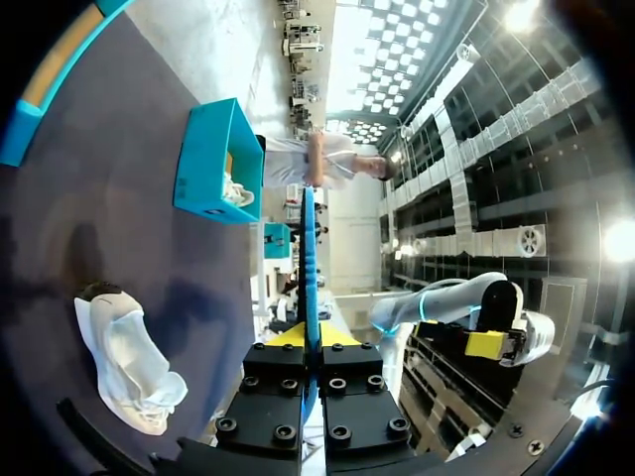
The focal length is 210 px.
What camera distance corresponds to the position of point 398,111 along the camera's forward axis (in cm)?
626.5

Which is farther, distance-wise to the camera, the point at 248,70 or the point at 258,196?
the point at 248,70

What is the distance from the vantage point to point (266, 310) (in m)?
1.611

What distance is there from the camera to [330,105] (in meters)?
6.426

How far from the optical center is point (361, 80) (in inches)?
203.05

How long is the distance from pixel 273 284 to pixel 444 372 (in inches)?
199.32

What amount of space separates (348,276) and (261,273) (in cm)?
592.2

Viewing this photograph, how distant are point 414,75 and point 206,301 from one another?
744.8 centimetres

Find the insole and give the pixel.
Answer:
(310, 258)

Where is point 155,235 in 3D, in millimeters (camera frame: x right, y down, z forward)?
(-341, -16, 352)

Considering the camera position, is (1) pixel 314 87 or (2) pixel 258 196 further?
(1) pixel 314 87

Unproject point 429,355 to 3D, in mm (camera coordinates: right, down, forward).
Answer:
(3312, 3295, 4839)

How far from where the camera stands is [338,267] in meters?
7.208

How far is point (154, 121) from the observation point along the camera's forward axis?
0.290 m

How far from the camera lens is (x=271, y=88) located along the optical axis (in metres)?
4.092

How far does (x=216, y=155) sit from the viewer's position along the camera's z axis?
1.378 ft

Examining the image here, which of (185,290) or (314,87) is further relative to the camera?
(314,87)

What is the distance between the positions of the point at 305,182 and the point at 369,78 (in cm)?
622.2
